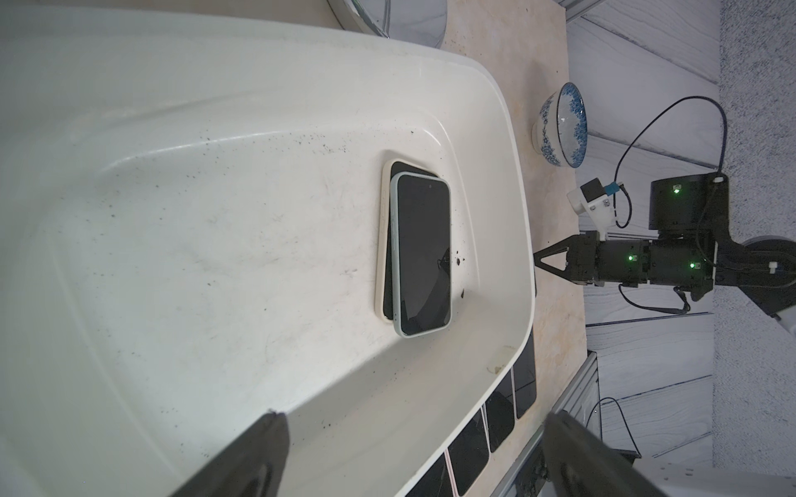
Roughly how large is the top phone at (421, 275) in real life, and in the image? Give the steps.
Physical span ≈ 15.0 cm
Opposite edges: (419, 174), (423, 333)
Span in the image = sqrt((423 - 419)^2 + (333 - 174)^2) = 159 px
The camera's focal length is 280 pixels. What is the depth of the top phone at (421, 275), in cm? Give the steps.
Depth = focal length * physical span / span in the image = 280 * 15.0 / 159 = 26.4 cm
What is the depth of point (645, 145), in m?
0.559
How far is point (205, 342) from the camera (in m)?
0.182
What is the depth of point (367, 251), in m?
0.264
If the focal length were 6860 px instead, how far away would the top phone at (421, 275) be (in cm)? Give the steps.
Depth = focal length * physical span / span in the image = 6860 * 15.0 / 159 = 647.2 cm
